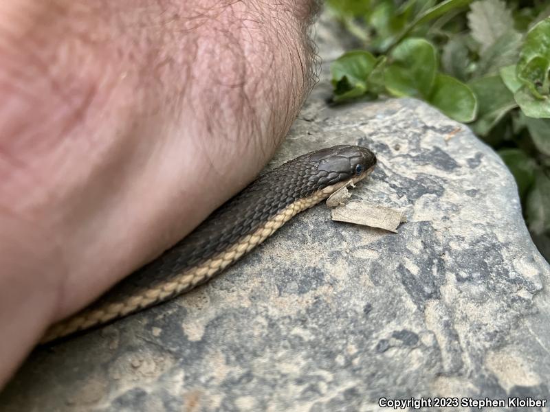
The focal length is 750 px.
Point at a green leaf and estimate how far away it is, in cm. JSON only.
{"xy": [412, 69], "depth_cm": 26.5}
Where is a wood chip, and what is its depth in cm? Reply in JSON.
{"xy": [369, 215], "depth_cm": 21.3}
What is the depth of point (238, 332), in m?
0.19
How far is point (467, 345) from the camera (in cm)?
18.8
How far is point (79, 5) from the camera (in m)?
0.18
